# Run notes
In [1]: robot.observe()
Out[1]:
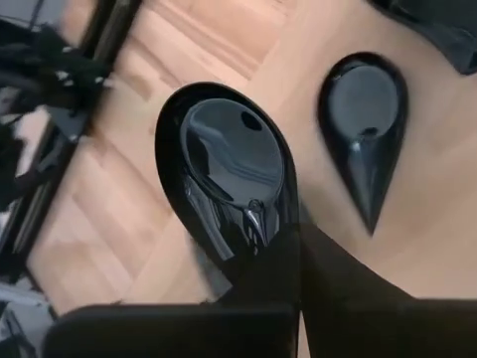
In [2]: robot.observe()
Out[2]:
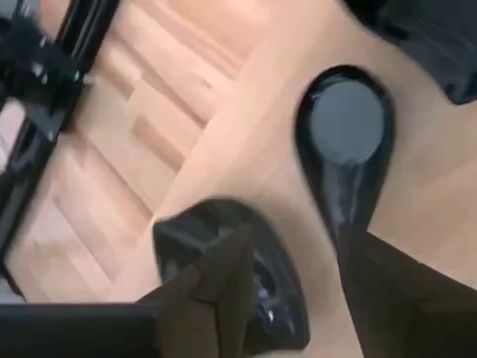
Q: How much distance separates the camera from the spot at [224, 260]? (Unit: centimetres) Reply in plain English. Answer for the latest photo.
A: The depth is 7.5 centimeters.
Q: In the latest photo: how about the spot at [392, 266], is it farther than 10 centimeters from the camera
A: No.
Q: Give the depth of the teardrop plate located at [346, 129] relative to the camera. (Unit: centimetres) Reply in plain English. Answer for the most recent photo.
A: The camera is 15.5 centimeters from the teardrop plate located at [346, 129].
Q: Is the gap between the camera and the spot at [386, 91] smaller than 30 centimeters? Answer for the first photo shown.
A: Yes.
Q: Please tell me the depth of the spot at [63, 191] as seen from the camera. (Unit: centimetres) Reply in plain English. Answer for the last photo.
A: Close to 54.9 centimeters.
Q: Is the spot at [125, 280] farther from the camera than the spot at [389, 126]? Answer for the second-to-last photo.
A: Yes.
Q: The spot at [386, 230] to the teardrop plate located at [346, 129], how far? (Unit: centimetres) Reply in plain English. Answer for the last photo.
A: I get 5.5 centimeters.
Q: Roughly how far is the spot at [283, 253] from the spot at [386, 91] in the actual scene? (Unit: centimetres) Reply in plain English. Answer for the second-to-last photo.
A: Roughly 13.0 centimeters in a straight line.
